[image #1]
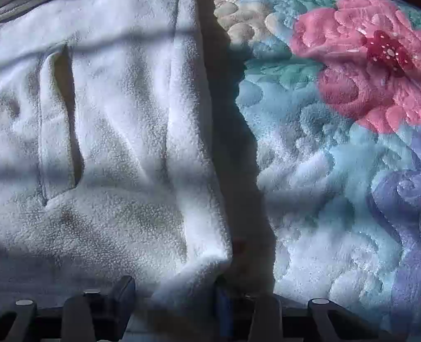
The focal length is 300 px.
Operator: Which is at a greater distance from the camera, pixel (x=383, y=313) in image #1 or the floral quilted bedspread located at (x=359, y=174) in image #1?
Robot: the floral quilted bedspread located at (x=359, y=174) in image #1
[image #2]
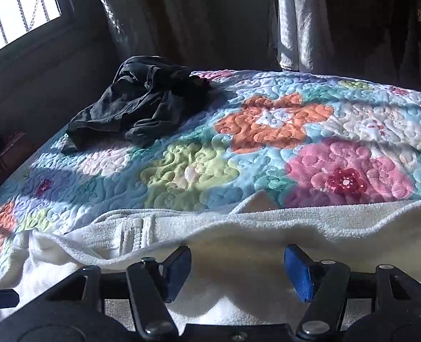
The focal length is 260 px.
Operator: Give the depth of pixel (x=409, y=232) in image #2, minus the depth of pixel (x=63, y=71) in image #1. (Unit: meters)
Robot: -0.087 metres
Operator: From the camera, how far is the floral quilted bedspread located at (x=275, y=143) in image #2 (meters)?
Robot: approx. 0.352 metres
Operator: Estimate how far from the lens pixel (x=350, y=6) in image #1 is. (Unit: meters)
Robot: approx. 0.236 metres
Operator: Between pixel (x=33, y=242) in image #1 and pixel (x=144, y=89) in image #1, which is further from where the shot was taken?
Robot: pixel (x=144, y=89) in image #1
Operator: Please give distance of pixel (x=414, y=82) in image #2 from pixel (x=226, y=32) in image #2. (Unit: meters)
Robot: approx. 0.775 metres
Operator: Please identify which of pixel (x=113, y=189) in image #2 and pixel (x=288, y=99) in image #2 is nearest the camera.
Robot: pixel (x=113, y=189) in image #2
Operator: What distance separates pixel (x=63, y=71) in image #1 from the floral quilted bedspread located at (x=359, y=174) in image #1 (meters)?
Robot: approx. 0.221 metres
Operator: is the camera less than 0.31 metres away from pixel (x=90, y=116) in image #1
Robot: yes
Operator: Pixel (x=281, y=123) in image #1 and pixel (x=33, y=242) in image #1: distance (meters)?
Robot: approx. 0.162 metres
